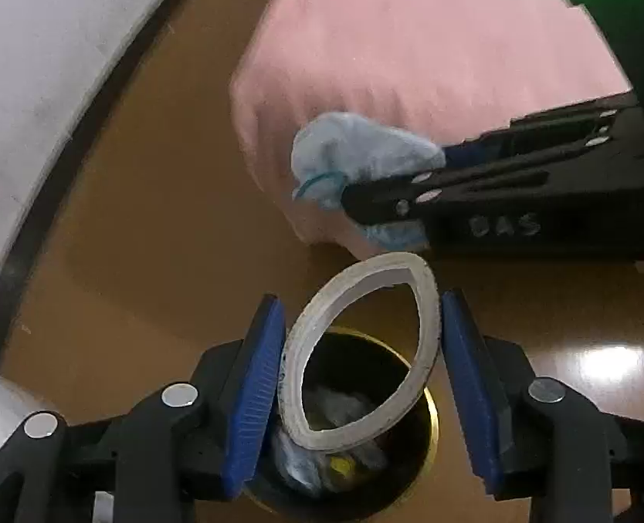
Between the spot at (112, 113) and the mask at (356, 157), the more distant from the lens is the spot at (112, 113).
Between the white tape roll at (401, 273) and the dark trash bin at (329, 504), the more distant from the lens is the dark trash bin.
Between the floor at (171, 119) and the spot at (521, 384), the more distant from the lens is the floor at (171, 119).
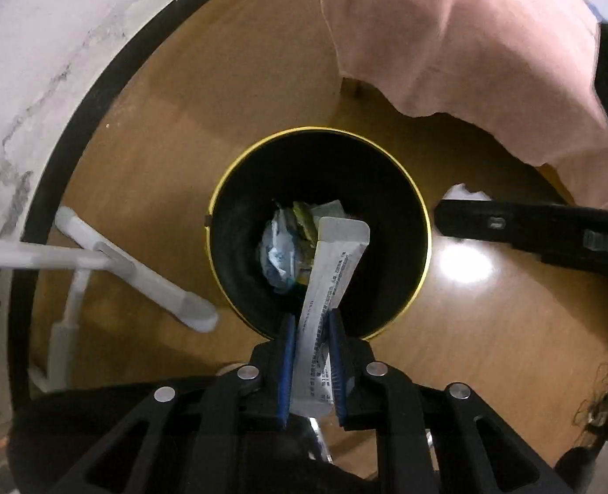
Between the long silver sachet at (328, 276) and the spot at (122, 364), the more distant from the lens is the spot at (122, 364).
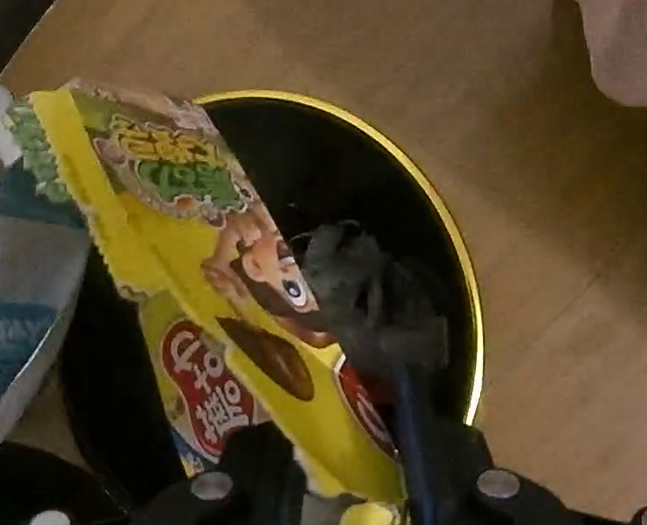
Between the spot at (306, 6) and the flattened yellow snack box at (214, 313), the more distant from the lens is the spot at (306, 6).
